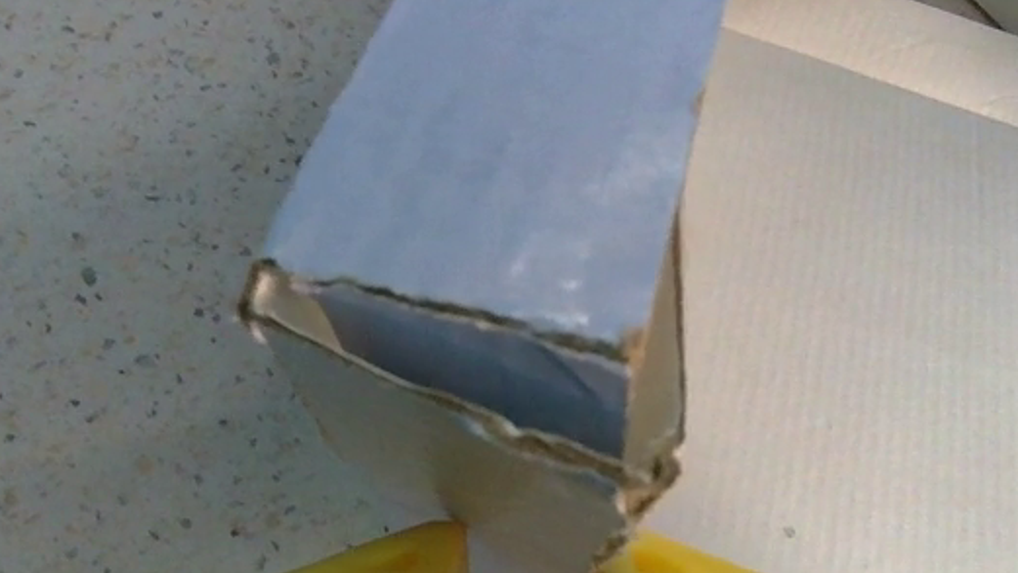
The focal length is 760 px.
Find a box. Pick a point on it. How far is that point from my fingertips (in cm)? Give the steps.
Where the fingertips would meet: pixel (524, 566), depth ≈ 9.3 cm
Box: pixel (464, 292), depth ≈ 5.5 cm
Ahead = object depth - fingertip depth = 5.5 - 9.3 = -3.8 cm
Right of the fingertips ≈ -0.5 cm
Down from the fingertips ≈ -3.4 cm
Distance = √(ahead² + right² + down²) = √((-3.8)² + (-0.5)² + (-3.4)²) = 5.1 cm
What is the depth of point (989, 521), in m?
0.192
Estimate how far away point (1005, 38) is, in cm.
28.3
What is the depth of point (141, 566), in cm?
16.1
